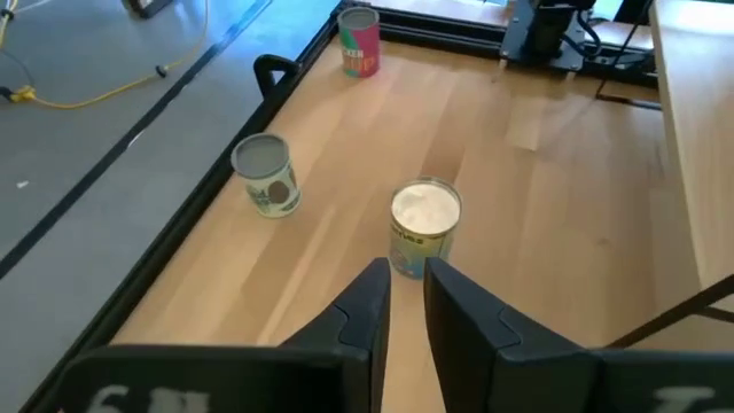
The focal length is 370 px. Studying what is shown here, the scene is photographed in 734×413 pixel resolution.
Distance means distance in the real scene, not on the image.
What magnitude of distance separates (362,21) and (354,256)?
37.1cm

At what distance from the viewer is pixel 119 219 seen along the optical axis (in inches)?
61.12

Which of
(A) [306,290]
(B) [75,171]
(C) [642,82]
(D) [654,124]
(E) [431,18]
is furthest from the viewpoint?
(B) [75,171]

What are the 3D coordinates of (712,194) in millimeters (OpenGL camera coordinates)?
(265, 13, -284)

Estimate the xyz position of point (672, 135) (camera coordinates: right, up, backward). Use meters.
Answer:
(0.269, 0.066, -0.326)

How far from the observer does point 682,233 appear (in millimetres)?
276

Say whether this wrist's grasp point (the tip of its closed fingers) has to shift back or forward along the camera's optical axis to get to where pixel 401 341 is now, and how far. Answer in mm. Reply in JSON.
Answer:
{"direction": "forward", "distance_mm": 267}

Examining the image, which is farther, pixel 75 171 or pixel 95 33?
pixel 95 33

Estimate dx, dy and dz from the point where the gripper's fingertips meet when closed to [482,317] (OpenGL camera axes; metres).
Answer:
(0.011, -0.001, 0.040)

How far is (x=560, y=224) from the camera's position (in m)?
0.445

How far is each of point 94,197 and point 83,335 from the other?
1.564 meters

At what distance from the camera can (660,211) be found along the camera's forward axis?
1.476ft

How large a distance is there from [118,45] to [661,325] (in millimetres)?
2992

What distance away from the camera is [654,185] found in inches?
18.60

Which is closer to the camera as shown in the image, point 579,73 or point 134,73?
point 579,73

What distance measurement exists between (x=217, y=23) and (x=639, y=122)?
104.07 inches

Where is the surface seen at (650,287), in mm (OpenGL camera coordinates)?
(303, -83, -396)

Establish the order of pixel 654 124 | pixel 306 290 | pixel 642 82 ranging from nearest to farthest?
pixel 306 290
pixel 654 124
pixel 642 82

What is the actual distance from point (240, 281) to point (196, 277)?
2.08 inches

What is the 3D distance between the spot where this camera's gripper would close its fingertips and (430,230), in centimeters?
23.2

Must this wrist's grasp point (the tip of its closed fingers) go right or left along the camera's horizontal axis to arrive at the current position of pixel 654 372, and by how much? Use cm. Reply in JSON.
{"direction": "right", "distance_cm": 1.7}

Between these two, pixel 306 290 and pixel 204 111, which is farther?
pixel 204 111

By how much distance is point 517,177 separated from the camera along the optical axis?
1.606ft

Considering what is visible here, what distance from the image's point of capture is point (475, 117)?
557mm

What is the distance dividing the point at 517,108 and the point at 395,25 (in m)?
0.288

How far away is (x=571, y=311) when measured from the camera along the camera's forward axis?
38.6cm

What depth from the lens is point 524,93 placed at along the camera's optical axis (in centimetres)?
58.3
